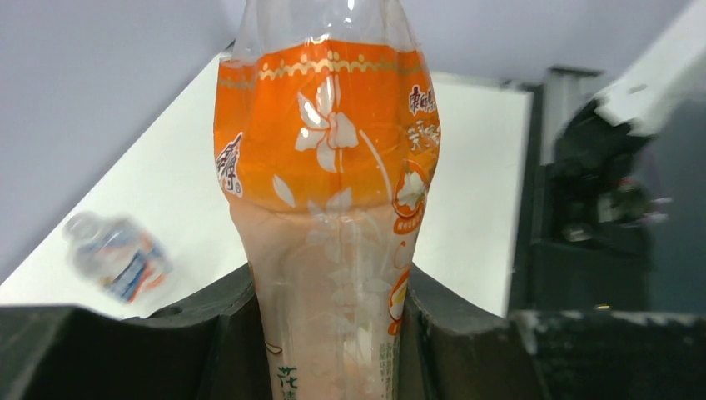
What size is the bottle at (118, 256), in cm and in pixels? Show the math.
True size: about 12.9 cm
Opposite edges: (67, 223), (168, 289)
Apparent size = sqrt((168 - 67)^2 + (289 - 223)^2) = 121 px
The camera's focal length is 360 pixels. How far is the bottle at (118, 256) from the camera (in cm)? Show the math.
Distance from the camera = focal length * true size / apparent size = 360 * 12.9 / 121 = 38.4 cm
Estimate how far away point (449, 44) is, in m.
0.73
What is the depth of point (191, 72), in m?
0.81
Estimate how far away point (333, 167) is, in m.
0.07
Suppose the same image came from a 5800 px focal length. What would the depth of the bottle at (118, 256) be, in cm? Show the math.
Distance from the camera = focal length * true size / apparent size = 5800 * 12.9 / 121 = 618.3 cm
